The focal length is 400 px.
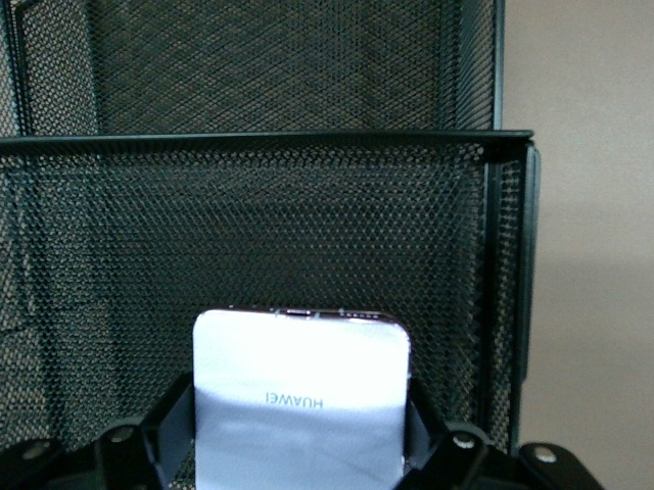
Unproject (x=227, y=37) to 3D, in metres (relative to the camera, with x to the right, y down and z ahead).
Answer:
(-0.069, -0.142, 0.267)

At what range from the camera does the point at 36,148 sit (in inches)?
5.19

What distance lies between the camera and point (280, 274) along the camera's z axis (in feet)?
0.931

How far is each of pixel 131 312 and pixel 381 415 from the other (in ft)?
0.761

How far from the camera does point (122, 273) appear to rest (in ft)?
0.954

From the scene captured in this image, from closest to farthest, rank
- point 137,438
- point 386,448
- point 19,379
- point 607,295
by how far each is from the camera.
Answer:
point 137,438 → point 386,448 → point 19,379 → point 607,295

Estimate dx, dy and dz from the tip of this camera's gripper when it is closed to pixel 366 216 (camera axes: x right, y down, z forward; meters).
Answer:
(0.036, -0.080, 0.111)

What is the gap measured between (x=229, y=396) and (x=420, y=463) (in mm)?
68

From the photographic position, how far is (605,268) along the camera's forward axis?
0.872 feet

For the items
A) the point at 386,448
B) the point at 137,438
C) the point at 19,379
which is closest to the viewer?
the point at 137,438

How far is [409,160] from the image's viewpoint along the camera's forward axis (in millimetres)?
140

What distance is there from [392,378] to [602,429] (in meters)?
0.244

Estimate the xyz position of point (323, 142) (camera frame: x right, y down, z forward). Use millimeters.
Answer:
(-2, -34, 129)

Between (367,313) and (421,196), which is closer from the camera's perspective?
(367,313)

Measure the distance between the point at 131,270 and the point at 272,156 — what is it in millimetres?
202

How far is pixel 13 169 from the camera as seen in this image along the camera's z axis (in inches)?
8.41

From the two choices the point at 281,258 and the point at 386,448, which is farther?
the point at 281,258

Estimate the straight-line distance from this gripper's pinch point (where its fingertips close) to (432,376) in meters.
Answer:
0.147

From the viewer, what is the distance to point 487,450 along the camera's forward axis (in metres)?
0.109

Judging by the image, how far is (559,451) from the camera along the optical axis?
0.101 metres

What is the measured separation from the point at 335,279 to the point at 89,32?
24.0 cm

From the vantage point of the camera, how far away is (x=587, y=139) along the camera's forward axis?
0.841 ft

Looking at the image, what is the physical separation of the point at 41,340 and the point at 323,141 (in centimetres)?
21.8

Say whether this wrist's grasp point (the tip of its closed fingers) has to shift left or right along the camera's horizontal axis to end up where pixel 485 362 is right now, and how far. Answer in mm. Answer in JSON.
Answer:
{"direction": "right", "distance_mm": 70}

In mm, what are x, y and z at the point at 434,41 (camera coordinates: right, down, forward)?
(69, -135, 257)

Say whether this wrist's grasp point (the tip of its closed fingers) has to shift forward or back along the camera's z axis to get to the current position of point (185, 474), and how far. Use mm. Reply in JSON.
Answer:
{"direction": "forward", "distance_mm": 64}
